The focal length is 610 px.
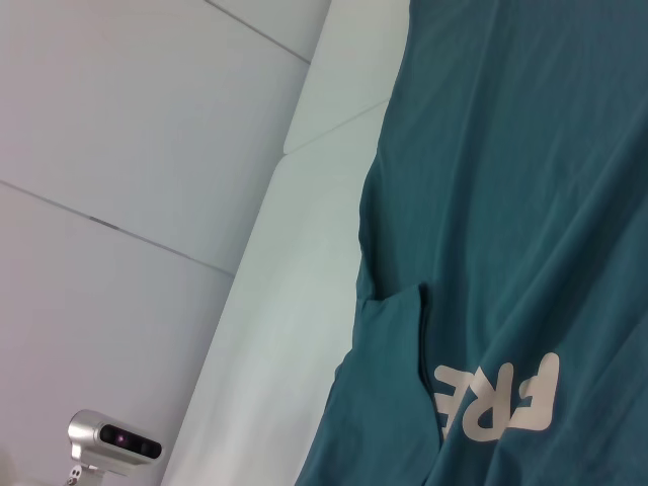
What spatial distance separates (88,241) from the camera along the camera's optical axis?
37.49 inches

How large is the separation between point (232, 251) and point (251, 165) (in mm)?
153

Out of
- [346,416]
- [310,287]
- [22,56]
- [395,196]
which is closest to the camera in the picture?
[346,416]

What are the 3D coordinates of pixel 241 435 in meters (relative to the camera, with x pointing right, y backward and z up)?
(-0.105, -0.731, -0.225)

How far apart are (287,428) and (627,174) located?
1.383 feet

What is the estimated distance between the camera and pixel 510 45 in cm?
54.4

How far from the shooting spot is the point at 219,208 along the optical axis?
1.038 m

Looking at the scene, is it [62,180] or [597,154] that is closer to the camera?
[597,154]

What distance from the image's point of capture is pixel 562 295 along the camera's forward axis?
1.202ft

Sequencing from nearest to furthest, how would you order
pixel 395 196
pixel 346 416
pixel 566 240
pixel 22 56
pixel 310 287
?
pixel 566 240, pixel 346 416, pixel 395 196, pixel 310 287, pixel 22 56

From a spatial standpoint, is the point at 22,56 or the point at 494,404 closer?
the point at 494,404

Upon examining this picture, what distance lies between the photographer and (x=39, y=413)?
92.1cm

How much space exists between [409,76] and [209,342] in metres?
0.566

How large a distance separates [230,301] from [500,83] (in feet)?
1.877

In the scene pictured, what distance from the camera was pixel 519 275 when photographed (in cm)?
42.2

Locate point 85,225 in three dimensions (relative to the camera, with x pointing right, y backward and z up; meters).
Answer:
(-0.376, -0.951, 0.032)

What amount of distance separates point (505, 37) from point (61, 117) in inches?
26.78

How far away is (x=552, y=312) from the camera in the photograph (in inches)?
14.53

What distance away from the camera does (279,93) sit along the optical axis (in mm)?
1086

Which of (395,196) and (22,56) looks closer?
(395,196)

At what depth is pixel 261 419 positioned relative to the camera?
0.699 meters

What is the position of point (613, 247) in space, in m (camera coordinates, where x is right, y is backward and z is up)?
(0.162, -0.354, -0.001)

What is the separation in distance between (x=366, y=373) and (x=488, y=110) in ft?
0.815
